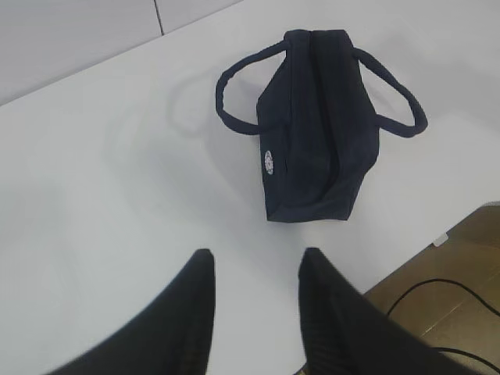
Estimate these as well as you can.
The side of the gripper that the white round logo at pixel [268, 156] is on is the right.
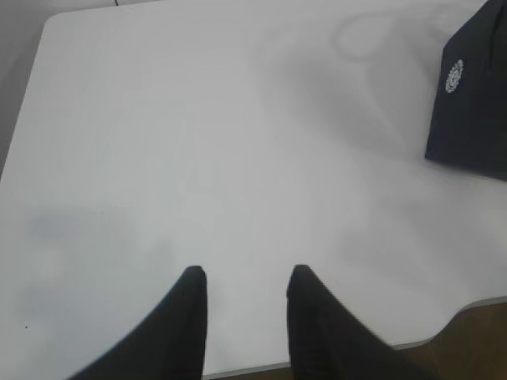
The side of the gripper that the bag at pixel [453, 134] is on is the right.
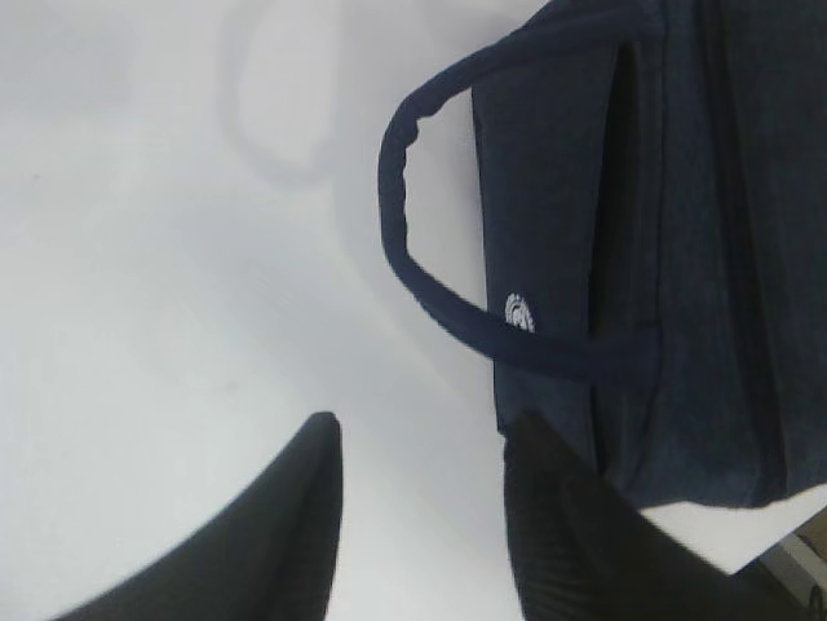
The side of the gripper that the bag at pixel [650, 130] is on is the right.
